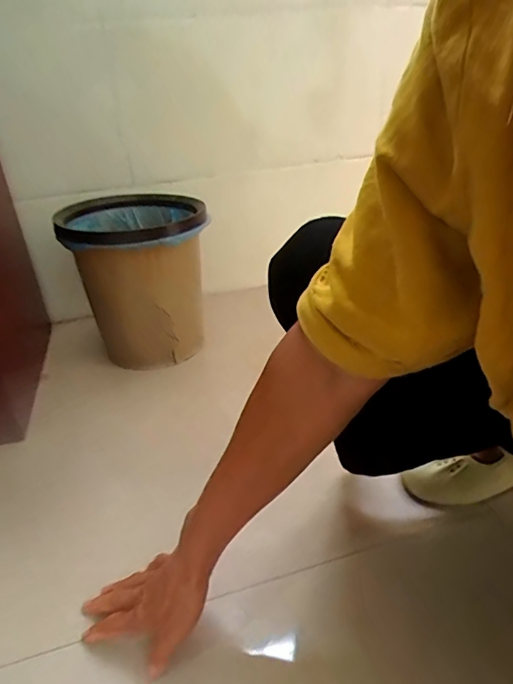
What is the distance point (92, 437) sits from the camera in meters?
0.88

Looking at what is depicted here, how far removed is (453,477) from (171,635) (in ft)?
1.18

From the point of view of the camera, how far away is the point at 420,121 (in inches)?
8.69

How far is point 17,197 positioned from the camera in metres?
1.04

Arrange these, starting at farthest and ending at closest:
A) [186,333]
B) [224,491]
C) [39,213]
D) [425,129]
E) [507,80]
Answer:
[39,213] → [186,333] → [224,491] → [425,129] → [507,80]

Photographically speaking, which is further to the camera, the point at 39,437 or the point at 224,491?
the point at 39,437

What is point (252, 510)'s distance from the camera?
40.4 cm

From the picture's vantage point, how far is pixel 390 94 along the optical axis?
248.1 centimetres

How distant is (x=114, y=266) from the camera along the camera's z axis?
2.593 ft

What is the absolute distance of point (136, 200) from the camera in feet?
3.37

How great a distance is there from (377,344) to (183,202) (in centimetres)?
78.7

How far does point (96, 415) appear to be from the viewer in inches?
34.85

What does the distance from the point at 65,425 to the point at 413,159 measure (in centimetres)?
77.2

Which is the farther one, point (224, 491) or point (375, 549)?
point (375, 549)

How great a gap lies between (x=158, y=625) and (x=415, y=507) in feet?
1.10

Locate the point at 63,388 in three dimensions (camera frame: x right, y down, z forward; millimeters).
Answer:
(-358, 86, 880)

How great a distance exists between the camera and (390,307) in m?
0.27

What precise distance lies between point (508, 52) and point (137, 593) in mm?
495

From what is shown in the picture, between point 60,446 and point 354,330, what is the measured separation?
0.70m

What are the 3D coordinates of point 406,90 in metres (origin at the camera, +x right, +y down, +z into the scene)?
(0.072, -0.120, 0.226)

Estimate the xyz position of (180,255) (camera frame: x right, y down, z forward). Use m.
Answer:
(-0.137, -0.155, 0.854)

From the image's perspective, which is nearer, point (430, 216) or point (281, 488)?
point (430, 216)

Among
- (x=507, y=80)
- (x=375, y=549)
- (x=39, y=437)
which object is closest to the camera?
(x=507, y=80)
